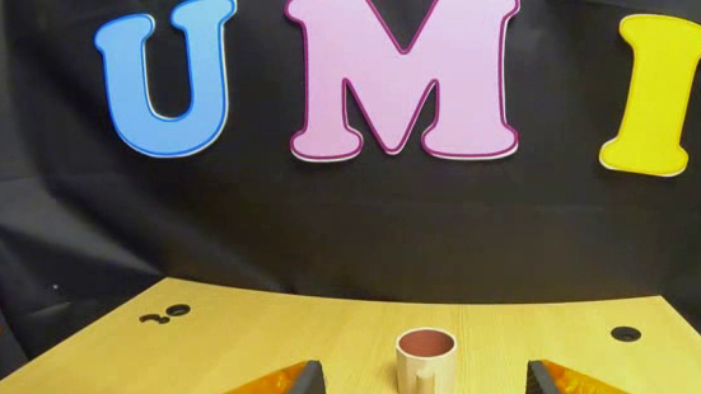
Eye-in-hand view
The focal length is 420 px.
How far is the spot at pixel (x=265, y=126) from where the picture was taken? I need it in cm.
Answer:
66.5
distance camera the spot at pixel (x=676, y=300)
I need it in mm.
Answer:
632
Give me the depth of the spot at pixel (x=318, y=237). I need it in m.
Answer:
0.756
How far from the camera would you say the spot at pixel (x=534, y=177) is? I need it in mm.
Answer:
614
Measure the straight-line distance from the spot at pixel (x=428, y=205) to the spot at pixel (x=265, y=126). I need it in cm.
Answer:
31.0
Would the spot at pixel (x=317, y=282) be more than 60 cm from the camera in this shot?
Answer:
yes
